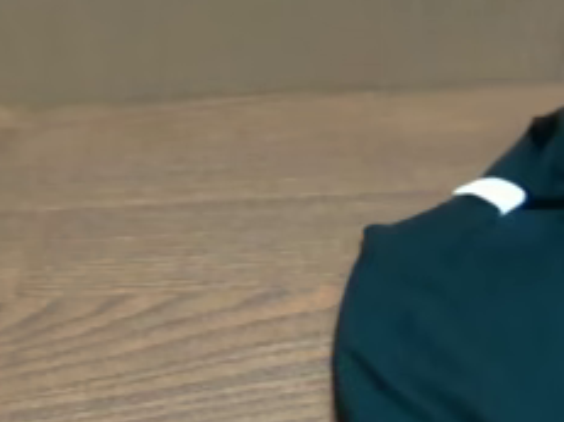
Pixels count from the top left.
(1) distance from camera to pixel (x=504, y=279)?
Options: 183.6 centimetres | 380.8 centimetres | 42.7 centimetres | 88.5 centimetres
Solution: 42.7 centimetres
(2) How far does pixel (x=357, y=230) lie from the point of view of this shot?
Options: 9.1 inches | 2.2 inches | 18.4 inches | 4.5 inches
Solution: 18.4 inches
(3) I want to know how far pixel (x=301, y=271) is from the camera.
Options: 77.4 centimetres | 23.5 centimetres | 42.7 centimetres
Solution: 42.7 centimetres
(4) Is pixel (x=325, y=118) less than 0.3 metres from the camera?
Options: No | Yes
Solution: No
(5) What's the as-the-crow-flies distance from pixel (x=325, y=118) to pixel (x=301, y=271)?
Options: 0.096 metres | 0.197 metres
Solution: 0.197 metres
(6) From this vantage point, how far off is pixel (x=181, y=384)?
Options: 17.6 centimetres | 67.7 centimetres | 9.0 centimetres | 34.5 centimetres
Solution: 34.5 centimetres
